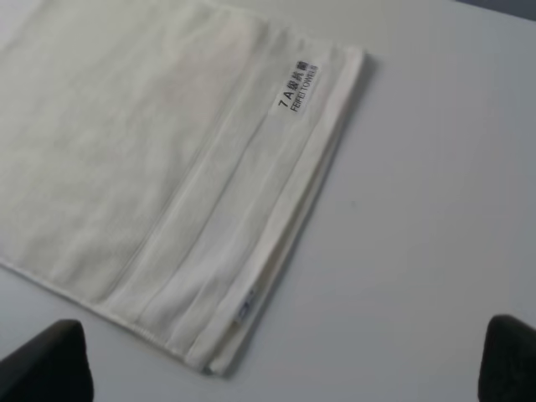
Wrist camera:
- From the camera, how far is the towel at (126,126)? A rough figure will do. Reply in plain English.
- The depth is 48 centimeters.
- What direction, left or right, puts the gripper in line with the towel at (126,126)? Reply in plain English.
- For the towel at (126,126), it's left.
